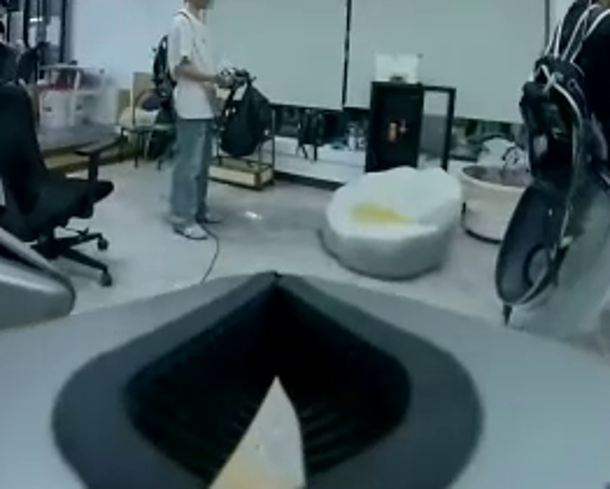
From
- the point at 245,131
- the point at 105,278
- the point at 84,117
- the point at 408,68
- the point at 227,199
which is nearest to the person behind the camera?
the point at 105,278

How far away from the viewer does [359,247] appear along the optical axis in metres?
1.847

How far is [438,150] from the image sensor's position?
7.869 ft

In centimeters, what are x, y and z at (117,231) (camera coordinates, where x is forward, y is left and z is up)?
(205.4, 113.1, 2.4)

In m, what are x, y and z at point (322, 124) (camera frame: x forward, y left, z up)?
(2.915, -0.155, 1.011)

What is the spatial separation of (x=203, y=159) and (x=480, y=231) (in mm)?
1806

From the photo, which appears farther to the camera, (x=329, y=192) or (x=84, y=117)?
(x=84, y=117)

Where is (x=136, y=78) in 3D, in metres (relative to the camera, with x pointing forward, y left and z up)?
(3.300, 1.872, 1.701)

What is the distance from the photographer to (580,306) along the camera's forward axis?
3.688 ft

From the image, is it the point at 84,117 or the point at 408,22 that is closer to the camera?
the point at 408,22

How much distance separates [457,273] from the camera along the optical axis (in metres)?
1.907

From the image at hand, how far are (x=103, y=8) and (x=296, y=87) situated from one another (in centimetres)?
276.2

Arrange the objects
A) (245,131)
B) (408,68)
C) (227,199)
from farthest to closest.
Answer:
(227,199) > (408,68) > (245,131)

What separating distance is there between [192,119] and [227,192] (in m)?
1.004

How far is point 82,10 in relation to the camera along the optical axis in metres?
3.356

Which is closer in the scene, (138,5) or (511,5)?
(511,5)

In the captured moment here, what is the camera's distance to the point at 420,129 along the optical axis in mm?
2197

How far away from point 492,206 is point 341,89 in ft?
5.010

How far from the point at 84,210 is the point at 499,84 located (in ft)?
9.285

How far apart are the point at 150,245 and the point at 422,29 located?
8.151 ft

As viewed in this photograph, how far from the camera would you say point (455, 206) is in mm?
1807

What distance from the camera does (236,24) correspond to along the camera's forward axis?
2.810m

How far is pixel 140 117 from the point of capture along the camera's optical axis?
3071mm
